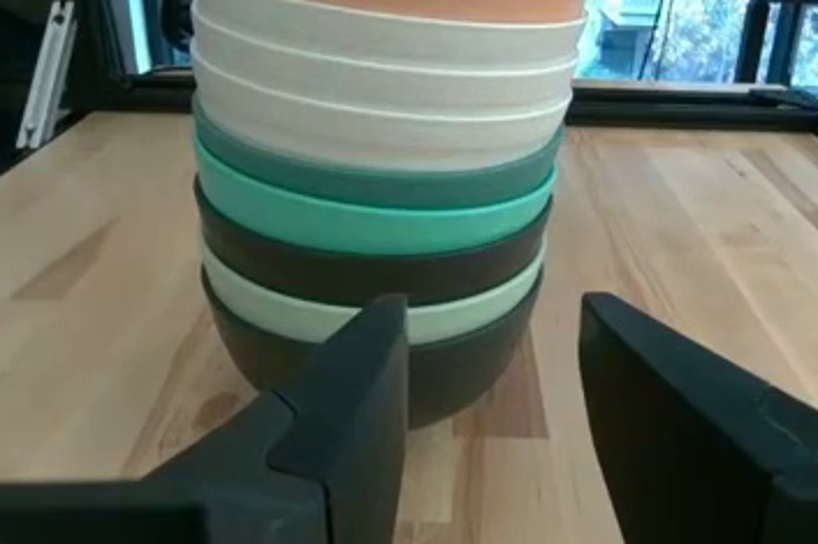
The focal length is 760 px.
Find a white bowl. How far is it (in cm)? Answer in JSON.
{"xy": [316, 28], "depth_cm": 22.9}
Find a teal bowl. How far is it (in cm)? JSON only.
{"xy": [320, 225], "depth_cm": 25.5}
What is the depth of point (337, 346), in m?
0.085
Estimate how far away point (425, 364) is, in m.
0.278
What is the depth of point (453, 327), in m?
0.276
